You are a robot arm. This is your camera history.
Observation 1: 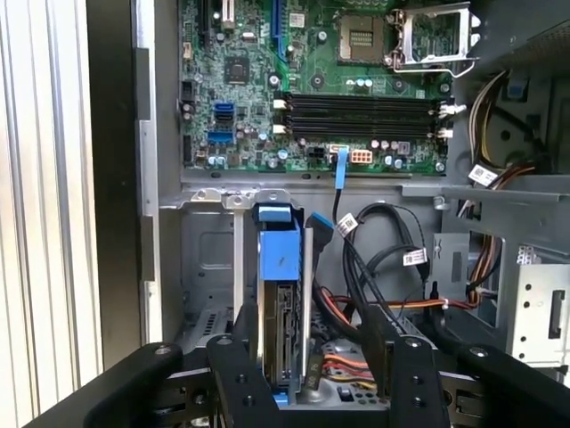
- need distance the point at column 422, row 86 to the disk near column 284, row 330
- I get 254 mm.
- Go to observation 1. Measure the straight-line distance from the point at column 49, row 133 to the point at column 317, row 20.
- Approximately 261 mm.
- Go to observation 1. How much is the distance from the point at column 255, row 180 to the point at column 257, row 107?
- Somewhere around 65 mm.
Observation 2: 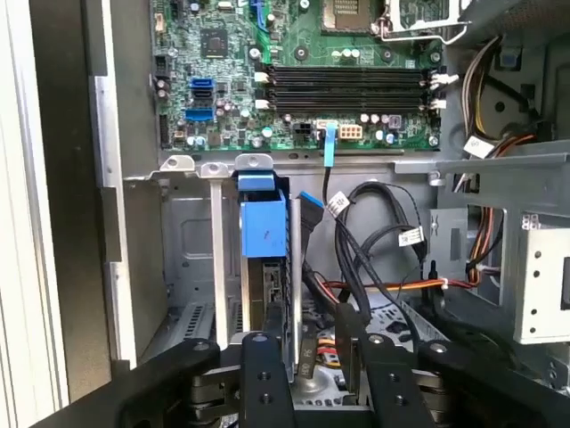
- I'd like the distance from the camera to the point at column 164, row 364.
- Approximately 100 mm.
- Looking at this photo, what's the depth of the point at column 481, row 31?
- Roughly 283 mm.
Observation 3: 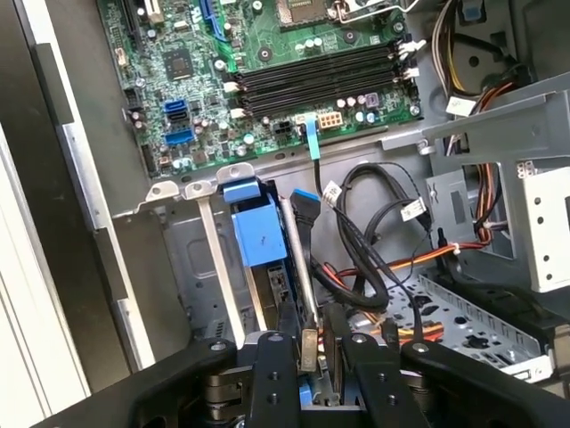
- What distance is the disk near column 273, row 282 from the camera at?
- 174 mm from the camera.
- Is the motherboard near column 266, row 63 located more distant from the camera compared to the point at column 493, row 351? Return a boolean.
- true
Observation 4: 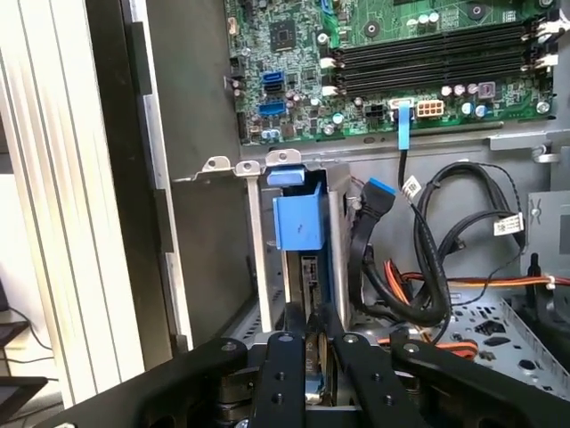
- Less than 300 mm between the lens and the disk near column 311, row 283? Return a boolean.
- true
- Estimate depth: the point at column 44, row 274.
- Estimated at 428 mm.
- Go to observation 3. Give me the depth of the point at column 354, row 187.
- Approximately 326 mm.
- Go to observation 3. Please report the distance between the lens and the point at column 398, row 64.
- 295 mm, roughly.
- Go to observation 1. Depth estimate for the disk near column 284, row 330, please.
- Around 196 mm.
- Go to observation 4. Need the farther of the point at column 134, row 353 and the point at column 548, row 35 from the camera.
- The point at column 134, row 353 is more distant.
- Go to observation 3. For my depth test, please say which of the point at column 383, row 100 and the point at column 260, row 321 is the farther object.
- I'd go with the point at column 383, row 100.
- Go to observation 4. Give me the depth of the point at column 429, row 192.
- It's roughly 278 mm from the lens.
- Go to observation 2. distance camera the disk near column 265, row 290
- About 174 mm.
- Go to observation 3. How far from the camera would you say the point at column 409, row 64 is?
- It's roughly 289 mm from the lens.
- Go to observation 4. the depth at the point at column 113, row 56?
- It's 160 mm away.
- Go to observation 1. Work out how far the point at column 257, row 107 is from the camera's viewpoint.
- The depth is 310 mm.
